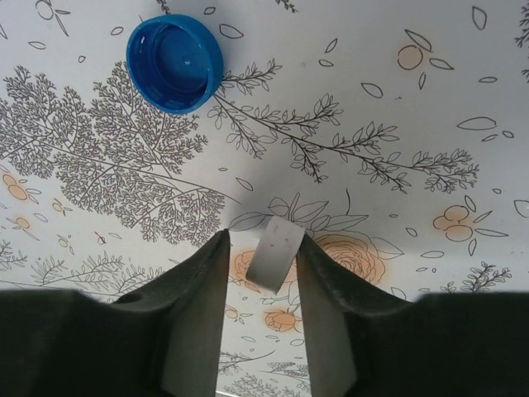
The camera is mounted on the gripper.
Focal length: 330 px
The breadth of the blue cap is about 3.2 centimetres.
